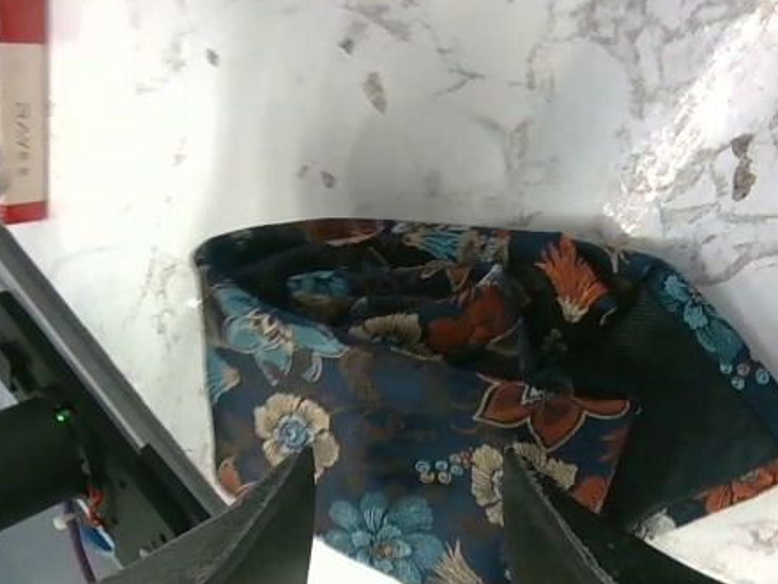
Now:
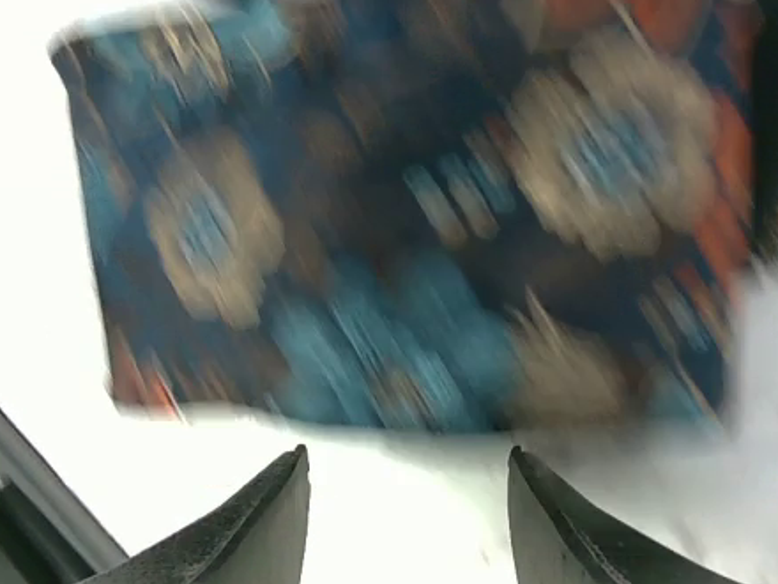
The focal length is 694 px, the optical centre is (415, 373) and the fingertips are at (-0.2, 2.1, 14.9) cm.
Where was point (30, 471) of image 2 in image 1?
[167, 442]
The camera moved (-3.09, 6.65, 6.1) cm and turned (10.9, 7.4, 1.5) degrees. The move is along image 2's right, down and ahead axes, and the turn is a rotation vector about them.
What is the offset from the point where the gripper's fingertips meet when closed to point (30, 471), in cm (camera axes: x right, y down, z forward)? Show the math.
Match in image 1: (167, 442)
Lens distortion: small
Corrected for the turn = (167, 442) rotated by (-10.9, -7.4, -1.5) degrees = (51, 597)
Disparity in y = 597 - 471 = 126 px
Pixels from centre = 597 - 373 = 224 px
Depth = (focal length * move down - pixels from centre * move ahead) / disparity = (694 * 6.65 - 224 * 6.1) / 126 = (4615.1 - 1366.4) / 126 = 3248.7 / 126 = 25.8 cm
Right of the camera: about -14.5 cm
Down from the camera: about 3.7 cm
From the fingertips = (right, down, depth) - fingertips = (-14.5, 3.7, 25.8) - (-0.2, 2.1, 14.9) = (-14.3, 1.6, 10.9) cm
Is that point where the fingertips would close? no
